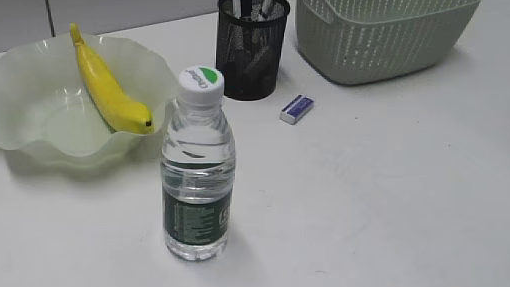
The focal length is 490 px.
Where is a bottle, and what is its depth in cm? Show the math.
Pixel: (198, 175)
Edge pixels: (160, 163), (235, 163)
Size in pixels = 235 - 160 = 75 px
Physical size: about 5.6 cm
Distance = focal length * physical size / size in pixels = 490 * 5.6 / 75 = 36.6 cm
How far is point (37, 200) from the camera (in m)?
0.480
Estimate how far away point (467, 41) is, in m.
0.698
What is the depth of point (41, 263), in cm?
43.0
